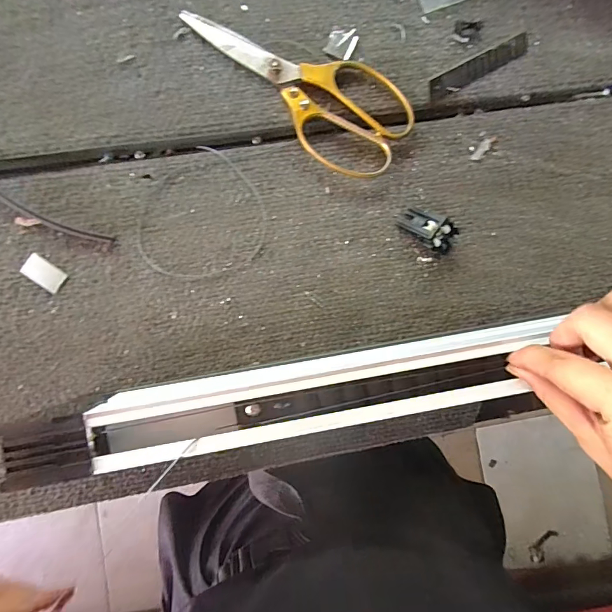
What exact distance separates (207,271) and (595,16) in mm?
396

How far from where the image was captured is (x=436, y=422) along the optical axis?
33.6 cm

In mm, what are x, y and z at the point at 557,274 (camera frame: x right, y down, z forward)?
(213, -27, 349)

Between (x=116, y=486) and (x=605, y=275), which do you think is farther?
(x=605, y=275)

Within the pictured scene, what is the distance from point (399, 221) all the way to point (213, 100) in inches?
6.90

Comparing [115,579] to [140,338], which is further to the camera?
[115,579]

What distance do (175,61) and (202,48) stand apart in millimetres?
24

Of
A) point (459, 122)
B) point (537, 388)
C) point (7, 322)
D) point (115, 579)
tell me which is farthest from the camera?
point (115, 579)

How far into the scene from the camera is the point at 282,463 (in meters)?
0.32

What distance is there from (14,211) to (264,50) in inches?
8.90

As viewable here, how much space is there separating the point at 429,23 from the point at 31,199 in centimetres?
34.6

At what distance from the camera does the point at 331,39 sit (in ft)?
1.10

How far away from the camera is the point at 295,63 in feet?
1.07

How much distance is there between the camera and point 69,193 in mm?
318

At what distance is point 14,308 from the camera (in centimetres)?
31.1

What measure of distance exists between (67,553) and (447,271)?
4.665 ft

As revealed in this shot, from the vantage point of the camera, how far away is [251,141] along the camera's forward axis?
0.34 metres

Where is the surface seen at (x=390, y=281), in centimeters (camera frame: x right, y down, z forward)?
(6.9, -2.0, 33.7)

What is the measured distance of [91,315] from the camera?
0.32 metres

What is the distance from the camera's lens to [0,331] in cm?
31.0

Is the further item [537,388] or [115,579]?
[115,579]

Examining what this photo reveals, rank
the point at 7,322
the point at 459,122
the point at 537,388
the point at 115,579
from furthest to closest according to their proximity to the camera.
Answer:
1. the point at 115,579
2. the point at 459,122
3. the point at 7,322
4. the point at 537,388

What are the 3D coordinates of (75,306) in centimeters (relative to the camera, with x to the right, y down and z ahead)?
(-17.4, 0.0, 31.5)
